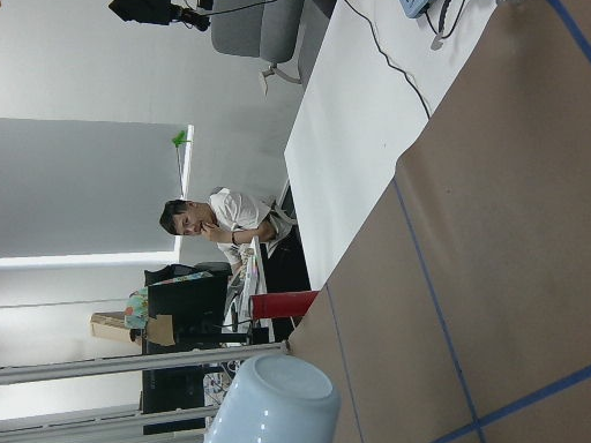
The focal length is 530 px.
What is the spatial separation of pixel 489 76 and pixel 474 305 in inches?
11.17

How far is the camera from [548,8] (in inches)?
20.97

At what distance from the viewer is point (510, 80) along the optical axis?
1.939ft

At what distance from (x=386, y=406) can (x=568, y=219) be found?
1.673 feet

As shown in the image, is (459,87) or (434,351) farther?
(434,351)

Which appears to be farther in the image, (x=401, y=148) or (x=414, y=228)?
(x=401, y=148)

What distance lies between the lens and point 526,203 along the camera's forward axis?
574 millimetres

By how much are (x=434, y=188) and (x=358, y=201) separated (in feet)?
1.609

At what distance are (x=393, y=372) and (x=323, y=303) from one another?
12.28 inches

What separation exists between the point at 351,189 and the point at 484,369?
0.682 m

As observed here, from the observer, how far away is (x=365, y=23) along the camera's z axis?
3.895ft

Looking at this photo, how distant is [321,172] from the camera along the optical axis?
1458 mm

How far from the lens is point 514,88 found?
587mm

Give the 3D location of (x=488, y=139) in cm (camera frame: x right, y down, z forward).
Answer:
(23.4, -10.0, 63.1)

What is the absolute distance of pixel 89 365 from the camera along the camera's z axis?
1.362 metres

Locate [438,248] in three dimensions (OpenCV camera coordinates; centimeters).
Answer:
(20.1, 3.8, 74.1)

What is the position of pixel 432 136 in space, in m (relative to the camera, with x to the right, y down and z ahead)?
(0.195, -0.121, 0.745)

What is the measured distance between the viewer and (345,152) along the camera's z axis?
1302 mm

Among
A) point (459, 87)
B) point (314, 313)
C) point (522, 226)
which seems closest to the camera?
point (522, 226)

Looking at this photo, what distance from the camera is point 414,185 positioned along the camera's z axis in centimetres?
79.6

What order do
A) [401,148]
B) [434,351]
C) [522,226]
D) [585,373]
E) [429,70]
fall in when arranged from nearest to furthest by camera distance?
[585,373]
[522,226]
[434,351]
[429,70]
[401,148]

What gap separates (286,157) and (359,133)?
21.99 inches

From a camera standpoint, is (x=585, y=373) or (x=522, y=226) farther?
(x=522, y=226)
